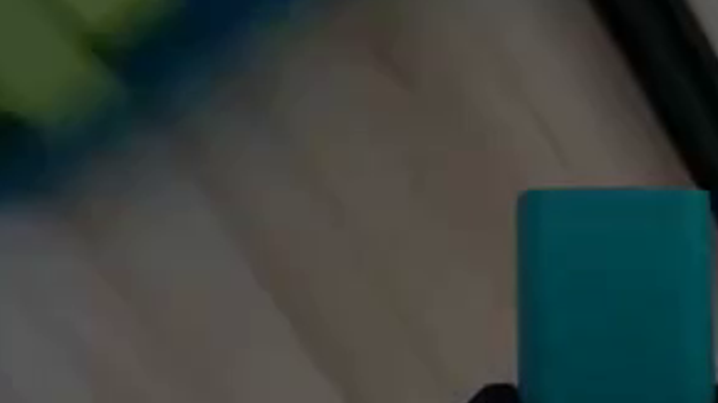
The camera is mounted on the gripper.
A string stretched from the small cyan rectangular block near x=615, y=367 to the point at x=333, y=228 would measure 0.16 meters.
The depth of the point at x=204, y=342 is 0.24 meters.
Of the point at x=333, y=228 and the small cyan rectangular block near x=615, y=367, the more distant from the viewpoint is the point at x=333, y=228.
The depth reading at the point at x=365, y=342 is 0.25 meters.
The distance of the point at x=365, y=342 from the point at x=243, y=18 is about 0.10 meters.
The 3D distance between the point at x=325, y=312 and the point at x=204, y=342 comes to 0.04 meters.
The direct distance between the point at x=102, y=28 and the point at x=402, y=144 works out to 0.08 meters.
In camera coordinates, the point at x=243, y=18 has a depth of 0.24 meters.
